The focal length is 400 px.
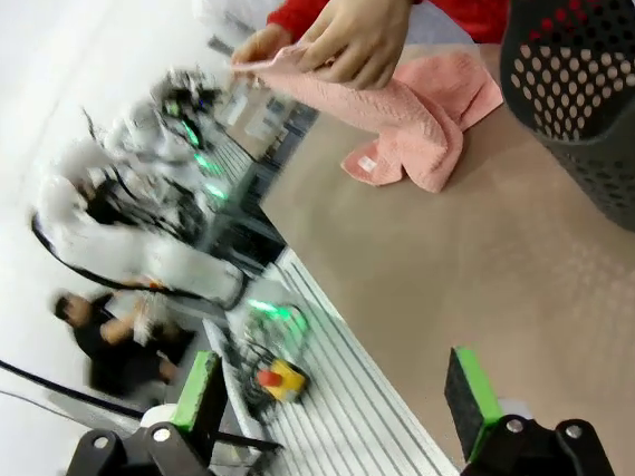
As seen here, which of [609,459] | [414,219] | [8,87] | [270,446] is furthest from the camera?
[8,87]

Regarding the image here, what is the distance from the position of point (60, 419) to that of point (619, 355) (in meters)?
3.073

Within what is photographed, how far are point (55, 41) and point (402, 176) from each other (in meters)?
3.583

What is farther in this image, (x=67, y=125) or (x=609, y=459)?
(x=67, y=125)

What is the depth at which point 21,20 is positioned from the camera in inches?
99.29

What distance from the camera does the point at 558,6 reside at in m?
0.327

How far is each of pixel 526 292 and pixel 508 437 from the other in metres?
0.397

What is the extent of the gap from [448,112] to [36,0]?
3.809 meters

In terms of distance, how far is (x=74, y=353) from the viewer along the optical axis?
2864mm

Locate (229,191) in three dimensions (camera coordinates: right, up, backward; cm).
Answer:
(-49.8, 26.7, -223.9)

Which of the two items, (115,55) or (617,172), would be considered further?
(115,55)

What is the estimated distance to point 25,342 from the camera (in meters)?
2.600

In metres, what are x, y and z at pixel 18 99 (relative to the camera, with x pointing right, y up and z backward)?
(-2.717, 1.283, -2.800)

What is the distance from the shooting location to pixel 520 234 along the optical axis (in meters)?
0.485

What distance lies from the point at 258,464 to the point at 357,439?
0.274 m

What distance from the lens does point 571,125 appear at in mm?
400

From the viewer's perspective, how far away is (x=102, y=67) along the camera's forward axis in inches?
117.88

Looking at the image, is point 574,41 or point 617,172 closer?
point 617,172

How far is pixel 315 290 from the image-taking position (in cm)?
104.3

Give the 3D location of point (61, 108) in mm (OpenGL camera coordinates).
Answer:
(-2297, 1182, -2997)

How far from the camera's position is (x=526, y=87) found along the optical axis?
1.169ft

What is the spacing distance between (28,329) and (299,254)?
3.039 meters

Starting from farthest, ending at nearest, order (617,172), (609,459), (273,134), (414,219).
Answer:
(273,134) > (414,219) > (609,459) > (617,172)
